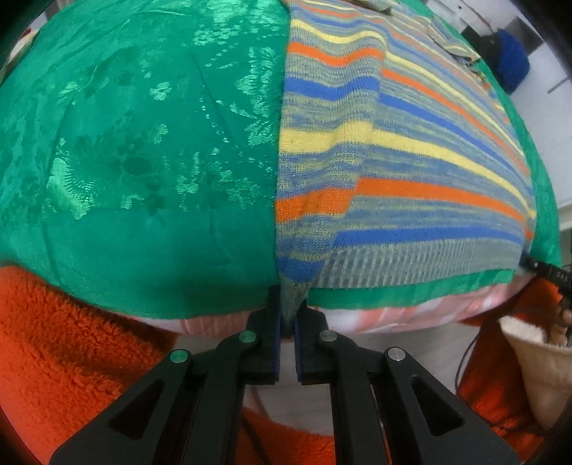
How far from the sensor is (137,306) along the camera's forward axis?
0.097m

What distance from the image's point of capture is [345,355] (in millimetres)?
67

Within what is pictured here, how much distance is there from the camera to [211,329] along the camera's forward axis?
0.349 ft

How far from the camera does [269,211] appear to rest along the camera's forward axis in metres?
0.096

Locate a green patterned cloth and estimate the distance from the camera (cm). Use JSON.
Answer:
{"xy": [143, 143], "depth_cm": 8.1}

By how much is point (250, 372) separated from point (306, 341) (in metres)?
0.025

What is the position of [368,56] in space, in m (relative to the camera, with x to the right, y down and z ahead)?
(0.045, -0.096, 0.082)

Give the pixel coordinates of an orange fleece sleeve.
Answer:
(72, 340)

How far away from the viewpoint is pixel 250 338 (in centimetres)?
7.5

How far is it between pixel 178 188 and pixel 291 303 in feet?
0.237

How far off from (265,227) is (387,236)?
0.196 ft

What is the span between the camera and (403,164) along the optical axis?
97 millimetres

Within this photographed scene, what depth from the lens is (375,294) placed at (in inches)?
4.51

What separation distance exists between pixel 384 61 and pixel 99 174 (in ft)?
0.560

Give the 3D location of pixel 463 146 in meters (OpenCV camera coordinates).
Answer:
(0.126, -0.063, 0.107)

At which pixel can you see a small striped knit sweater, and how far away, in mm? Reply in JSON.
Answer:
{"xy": [411, 172], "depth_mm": 98}

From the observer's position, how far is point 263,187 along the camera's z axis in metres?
0.094
